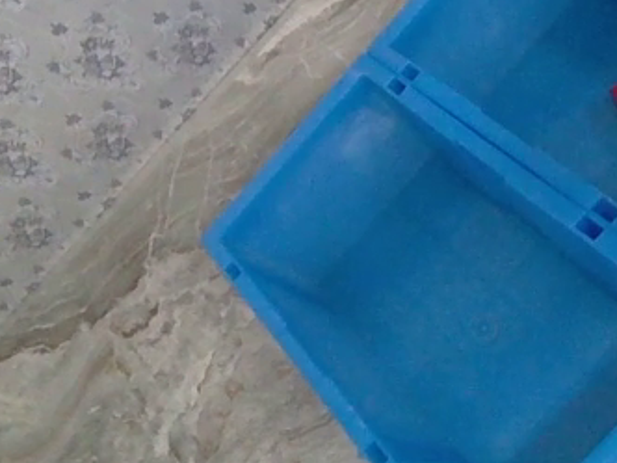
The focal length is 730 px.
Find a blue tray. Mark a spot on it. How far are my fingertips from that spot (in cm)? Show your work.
Where the fingertips would meet: at (275, 443), depth ≈ 9.3 cm
Blue tray: at (461, 333), depth ≈ 44.8 cm
Ahead = object depth − fingertip depth = 44.8 − 9.3 = 35.5 cm
Right of the fingertips ≈ 11.9 cm
Down from the fingertips ≈ 6.6 cm
Straight-line distance = √(ahead² + right² + down²) = √(35.5² + 11.9² + 6.6²) = 38.0 cm
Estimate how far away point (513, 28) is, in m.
0.476
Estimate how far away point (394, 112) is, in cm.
45.7
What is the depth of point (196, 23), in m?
0.642
